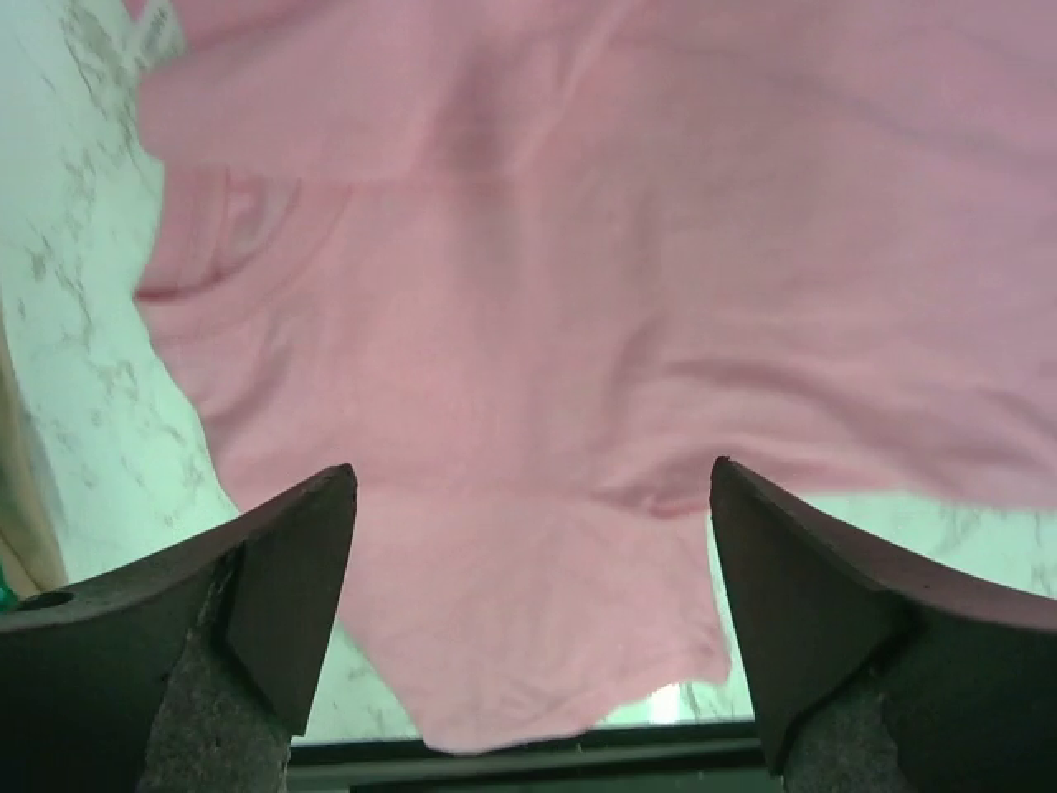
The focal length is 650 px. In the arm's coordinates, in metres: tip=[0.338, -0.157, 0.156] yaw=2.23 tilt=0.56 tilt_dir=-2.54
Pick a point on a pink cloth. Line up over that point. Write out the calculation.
Pink cloth: pixel (522, 256)
Where the gripper would land: (522, 336)
Error right in the image ~ 0.001 m
Error up in the image ~ 0.035 m
Image right, in the arm's axes = (cos(yaw), sin(yaw)) = (cos(2.23), sin(2.23)) = (-0.612, 0.790)
Image up, in the arm's axes = (-sin(yaw), cos(yaw)) = (-0.790, -0.612)
Move = error right * image right + error up * image up = 0.001 * (-0.612, 0.790) + 0.035 * (-0.790, -0.612) = (-0.028, -0.021) m
New position = tip + move = (0.338, -0.157) + (-0.028, -0.021) = (0.310, -0.178) m
Length of the move = sqrt((-0.028)**2 + (-0.021)**2) = 0.035 m
Lined up already (within 0.02 m)? 0.035 >= 0.02, so no
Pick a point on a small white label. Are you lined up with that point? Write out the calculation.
Small white label: pixel (156, 42)
Where the gripper would land: (522, 336)
Error right in the image ~ -0.138 m
Error up in the image ~ 0.117 m
Image right, in the arm's axes = (cos(yaw), sin(yaw)) = (cos(2.23), sin(2.23)) = (-0.612, 0.790)
Image up, in the arm's axes = (-sin(yaw), cos(yaw)) = (-0.790, -0.612)
Move = error right * image right + error up * image up = -0.138 * (-0.612, 0.790) + 0.117 * (-0.790, -0.612) = (-0.008, -0.181) m
New position = tip + move = (0.338, -0.157) + (-0.008, -0.181) = (0.330, -0.338) m
Length of the move = sqrt((-0.008)**2 + (-0.181)**2) = 0.181 m
Lined up (within 0.02 m)? 0.181 >= 0.02, so no
